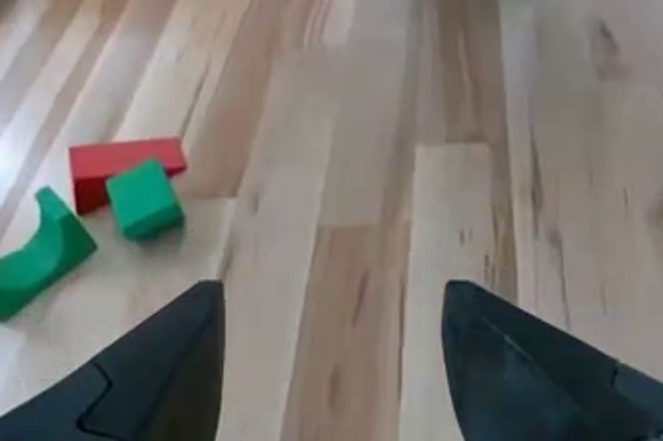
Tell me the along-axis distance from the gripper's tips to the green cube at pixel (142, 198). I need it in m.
0.201 m
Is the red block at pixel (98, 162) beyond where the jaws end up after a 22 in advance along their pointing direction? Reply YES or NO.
NO
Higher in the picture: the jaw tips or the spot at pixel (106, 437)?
The jaw tips
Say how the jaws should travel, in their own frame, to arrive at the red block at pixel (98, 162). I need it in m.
Left 0.109 m, down 0.043 m and forward 0.235 m
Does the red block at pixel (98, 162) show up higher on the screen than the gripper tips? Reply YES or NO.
YES
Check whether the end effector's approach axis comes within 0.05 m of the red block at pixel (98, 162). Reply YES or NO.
NO
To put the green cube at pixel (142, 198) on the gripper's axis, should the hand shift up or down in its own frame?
Down
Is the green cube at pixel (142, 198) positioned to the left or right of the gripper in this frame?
Left
